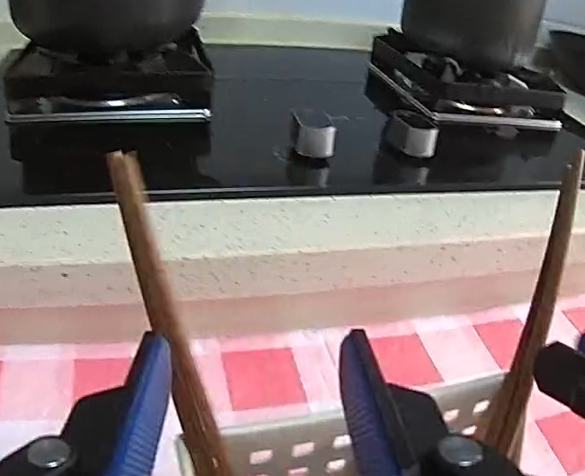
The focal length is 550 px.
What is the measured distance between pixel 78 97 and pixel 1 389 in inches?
11.55

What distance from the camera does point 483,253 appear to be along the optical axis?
0.434 m

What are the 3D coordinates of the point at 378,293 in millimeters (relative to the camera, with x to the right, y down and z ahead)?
(70, 45, 444)

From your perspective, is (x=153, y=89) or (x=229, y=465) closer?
(x=229, y=465)

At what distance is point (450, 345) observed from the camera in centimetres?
45.7

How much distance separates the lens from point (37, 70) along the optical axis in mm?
485

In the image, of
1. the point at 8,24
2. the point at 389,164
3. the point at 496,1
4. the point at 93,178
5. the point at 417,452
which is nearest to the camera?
the point at 417,452

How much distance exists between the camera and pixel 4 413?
13.31 inches

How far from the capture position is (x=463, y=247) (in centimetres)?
42.5

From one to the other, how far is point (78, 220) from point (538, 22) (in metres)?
0.582

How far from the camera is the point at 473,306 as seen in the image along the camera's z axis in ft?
1.604

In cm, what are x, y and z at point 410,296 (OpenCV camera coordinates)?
(9.8, 4.9, 45.5)

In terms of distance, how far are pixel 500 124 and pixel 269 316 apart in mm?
402

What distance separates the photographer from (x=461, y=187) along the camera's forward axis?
0.493 metres

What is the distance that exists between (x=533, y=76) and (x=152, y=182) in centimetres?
51.3

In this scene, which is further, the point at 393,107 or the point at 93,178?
the point at 393,107

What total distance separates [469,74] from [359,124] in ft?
0.560

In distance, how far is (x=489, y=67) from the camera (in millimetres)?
623

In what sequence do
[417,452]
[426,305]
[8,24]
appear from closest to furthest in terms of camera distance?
[417,452] → [426,305] → [8,24]

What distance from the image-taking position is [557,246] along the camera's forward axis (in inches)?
8.34

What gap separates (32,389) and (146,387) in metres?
0.309

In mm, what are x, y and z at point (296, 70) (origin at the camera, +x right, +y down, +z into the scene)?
(6, -225, 726)

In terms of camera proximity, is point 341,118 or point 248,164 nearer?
point 248,164
